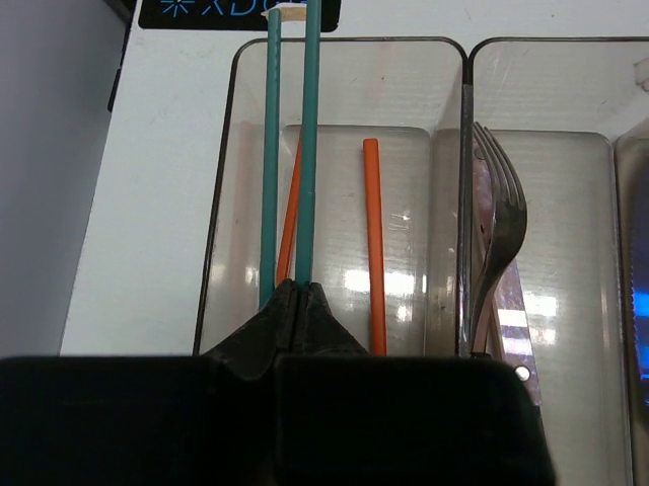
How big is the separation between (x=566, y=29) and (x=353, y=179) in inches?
4.97

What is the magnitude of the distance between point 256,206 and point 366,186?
51mm

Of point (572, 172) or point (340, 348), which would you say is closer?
point (340, 348)

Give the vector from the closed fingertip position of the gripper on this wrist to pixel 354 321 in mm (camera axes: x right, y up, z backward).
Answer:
(22, -16, -23)

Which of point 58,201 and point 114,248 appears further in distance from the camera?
point 58,201

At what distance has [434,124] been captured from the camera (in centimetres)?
17.7

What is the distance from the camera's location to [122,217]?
0.20 meters

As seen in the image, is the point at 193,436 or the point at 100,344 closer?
the point at 193,436

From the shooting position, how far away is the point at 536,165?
0.580 feet

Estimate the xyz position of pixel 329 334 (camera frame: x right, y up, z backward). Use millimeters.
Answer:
(3, -20, -92)

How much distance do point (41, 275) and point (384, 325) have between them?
0.18 m

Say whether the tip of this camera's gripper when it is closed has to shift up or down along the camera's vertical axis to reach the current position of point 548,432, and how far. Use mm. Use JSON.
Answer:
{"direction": "down", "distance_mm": 57}

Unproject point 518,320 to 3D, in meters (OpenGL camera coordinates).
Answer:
(0.081, -0.030, -0.159)

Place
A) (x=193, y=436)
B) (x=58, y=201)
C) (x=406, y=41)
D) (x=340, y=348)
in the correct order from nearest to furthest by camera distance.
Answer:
(x=193, y=436), (x=340, y=348), (x=406, y=41), (x=58, y=201)

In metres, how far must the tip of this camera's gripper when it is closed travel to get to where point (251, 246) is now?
0.04

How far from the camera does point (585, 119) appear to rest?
167mm

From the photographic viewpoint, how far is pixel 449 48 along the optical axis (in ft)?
0.42

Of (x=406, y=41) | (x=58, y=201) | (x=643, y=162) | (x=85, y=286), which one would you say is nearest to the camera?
(x=406, y=41)

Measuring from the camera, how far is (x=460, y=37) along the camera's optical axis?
0.19 m

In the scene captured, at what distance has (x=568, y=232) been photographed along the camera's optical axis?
17.0cm

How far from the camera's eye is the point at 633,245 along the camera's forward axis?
0.533 feet

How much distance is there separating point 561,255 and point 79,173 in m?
0.26

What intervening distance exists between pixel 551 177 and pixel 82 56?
0.26 meters

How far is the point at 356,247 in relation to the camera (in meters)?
0.18

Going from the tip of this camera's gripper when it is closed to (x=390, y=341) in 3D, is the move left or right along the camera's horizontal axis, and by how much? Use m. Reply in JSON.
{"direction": "right", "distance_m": 0.037}

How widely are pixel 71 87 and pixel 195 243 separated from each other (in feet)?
0.42

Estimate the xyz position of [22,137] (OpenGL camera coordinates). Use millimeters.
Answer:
(-149, 56, -199)
